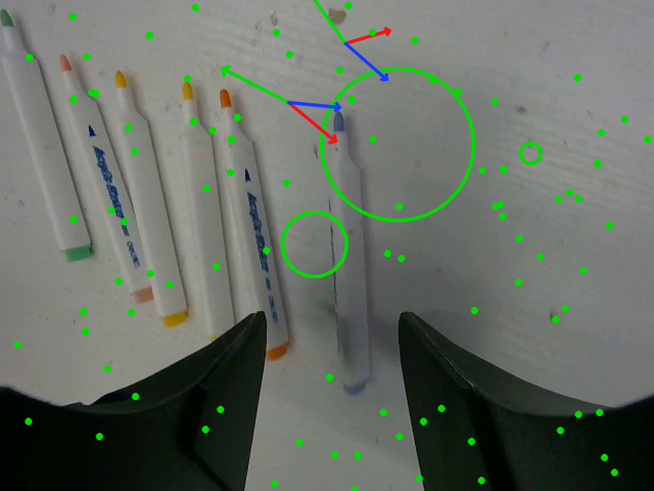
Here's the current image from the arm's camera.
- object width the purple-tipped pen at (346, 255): 0.5 in.
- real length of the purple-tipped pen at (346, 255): 4.5 in.
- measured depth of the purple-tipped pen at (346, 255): 6.3 in.
